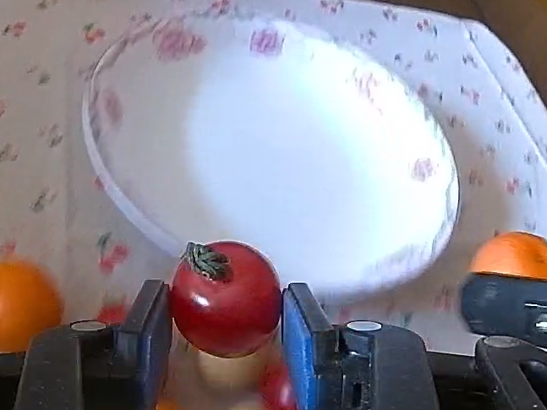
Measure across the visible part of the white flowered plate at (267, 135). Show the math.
True size ≈ 18.3 cm
Edges: (85, 95), (458, 205)
Size in the image = √((458 - 85)² + (205 - 95)²) = 389 px
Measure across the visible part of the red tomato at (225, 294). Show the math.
True size ≈ 2.8 cm
Edges: (225, 242), (225, 357)
Size in the image = 357 - 242 = 115 px
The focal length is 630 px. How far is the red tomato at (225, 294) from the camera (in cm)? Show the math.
Depth = focal length × true size / size in the image = 630 × 2.8 / 115 = 15.3 cm
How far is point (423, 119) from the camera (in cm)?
33.2
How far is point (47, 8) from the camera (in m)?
0.368
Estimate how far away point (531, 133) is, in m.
0.409
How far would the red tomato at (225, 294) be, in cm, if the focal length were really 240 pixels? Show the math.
Depth = focal length × true size / size in the image = 240 × 2.8 / 115 = 5.8 cm
